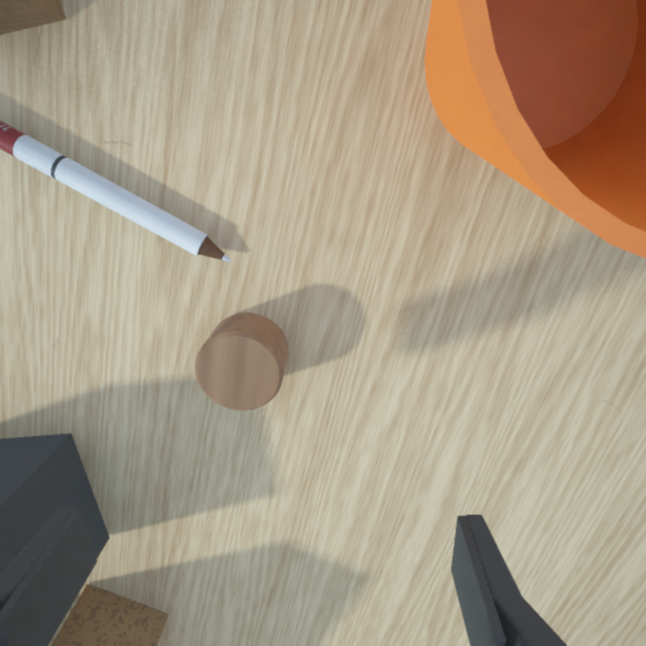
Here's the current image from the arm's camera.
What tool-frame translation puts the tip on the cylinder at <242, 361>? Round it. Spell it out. Left by one centimetre, up by three centimetres, forward by four centimetres.
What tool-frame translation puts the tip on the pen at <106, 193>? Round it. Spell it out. Left by six centimetres, up by eight centimetres, forward by six centimetres.
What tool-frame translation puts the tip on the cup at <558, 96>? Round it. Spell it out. Right by eight centimetres, up by eleven centimetres, forward by six centimetres.
